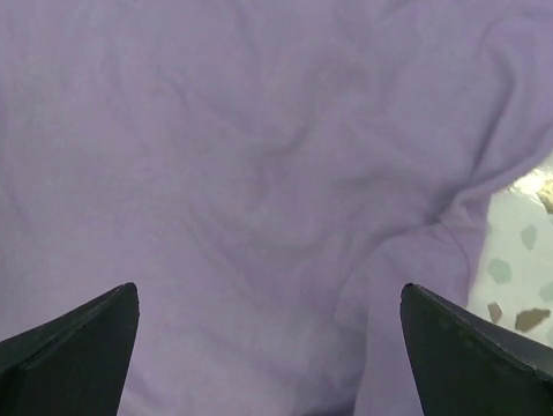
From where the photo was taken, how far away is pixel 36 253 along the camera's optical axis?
0.322 metres

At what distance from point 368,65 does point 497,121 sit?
77mm

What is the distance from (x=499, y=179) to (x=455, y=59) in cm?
7.0

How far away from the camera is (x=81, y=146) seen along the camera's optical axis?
306 millimetres

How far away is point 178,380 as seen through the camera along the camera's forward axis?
30.9cm

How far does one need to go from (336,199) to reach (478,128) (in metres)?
0.088

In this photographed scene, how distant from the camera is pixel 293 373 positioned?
291 millimetres

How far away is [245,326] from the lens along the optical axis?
29.4 centimetres

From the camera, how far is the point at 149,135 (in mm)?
295

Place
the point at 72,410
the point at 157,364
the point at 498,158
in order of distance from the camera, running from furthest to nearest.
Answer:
the point at 157,364
the point at 498,158
the point at 72,410

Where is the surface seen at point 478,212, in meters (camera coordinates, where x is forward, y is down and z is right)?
(0.259, 0.002, 0.115)

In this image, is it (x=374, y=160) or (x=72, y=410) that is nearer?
(x=72, y=410)

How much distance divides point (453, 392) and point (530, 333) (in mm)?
190

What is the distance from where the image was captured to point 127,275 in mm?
309

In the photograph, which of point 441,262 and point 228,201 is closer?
point 441,262

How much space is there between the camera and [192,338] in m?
0.303

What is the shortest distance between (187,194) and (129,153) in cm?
4.8

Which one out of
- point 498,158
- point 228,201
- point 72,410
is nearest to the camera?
point 72,410

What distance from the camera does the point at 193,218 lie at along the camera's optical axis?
0.294m

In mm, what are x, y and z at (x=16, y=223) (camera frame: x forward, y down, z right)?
(323, 11, -187)

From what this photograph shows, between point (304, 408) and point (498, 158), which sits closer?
point (498, 158)

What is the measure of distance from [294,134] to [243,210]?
57 millimetres

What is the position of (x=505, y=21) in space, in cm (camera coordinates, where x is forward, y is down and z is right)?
(24.7, -9.9, 12.1)
